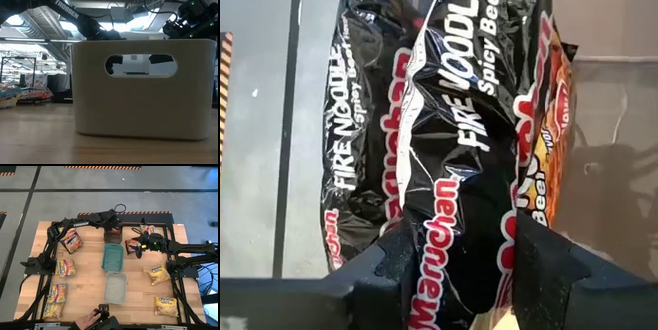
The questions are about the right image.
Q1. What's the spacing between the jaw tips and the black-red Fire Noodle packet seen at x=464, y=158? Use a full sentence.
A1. Distance from the claw tips to the black-red Fire Noodle packet seen at x=464, y=158 is estimated at 0.036 meters.

